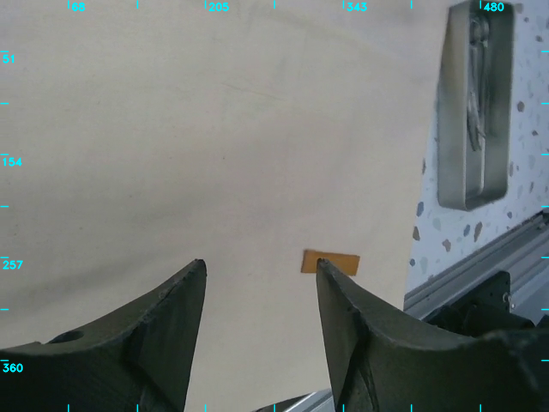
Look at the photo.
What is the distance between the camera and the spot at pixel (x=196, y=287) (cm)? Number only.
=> 12.9
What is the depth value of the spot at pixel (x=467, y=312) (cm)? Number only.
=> 39.9
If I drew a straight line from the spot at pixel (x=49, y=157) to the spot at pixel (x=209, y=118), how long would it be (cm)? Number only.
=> 9.0
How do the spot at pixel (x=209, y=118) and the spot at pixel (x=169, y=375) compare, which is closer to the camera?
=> spot at pixel (x=169, y=375)
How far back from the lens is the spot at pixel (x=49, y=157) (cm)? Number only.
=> 17.0
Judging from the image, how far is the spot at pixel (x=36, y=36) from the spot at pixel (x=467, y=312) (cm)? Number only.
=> 46.7
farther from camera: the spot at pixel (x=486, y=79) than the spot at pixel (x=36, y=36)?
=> Yes
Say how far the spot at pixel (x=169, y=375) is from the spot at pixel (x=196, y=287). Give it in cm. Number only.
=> 3.8
